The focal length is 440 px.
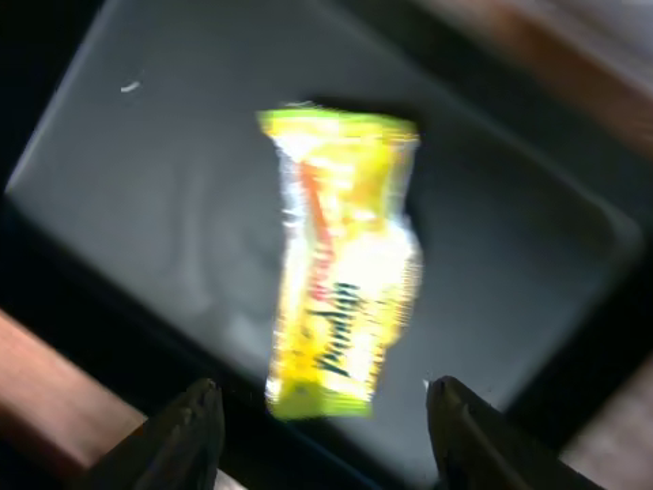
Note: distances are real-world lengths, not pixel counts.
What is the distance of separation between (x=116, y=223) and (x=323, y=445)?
0.144 m

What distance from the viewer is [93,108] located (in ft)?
0.656

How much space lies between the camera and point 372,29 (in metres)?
0.182

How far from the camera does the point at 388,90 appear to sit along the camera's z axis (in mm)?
185

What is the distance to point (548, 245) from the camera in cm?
18.7

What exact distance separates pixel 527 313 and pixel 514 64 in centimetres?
10.4

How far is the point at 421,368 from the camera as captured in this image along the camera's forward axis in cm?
20.0

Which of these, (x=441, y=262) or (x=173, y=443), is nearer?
(x=173, y=443)

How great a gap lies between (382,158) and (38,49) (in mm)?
153

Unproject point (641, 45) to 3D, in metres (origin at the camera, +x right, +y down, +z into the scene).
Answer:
(0.123, -0.078, 0.172)

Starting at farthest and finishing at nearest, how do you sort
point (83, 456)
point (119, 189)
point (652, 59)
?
point (83, 456) > point (119, 189) > point (652, 59)

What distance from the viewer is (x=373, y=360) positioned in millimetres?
197

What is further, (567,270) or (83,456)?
(83,456)

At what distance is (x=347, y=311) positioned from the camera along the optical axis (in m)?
0.192

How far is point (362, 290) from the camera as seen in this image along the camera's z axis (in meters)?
0.191

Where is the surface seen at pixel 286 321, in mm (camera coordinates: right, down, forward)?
(-18, 34, 196)

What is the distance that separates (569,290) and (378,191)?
92 mm

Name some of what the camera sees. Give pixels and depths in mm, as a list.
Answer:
- shallow black tray (86,177): 205 mm
- yellow-green snack wrapper (342,278): 190 mm
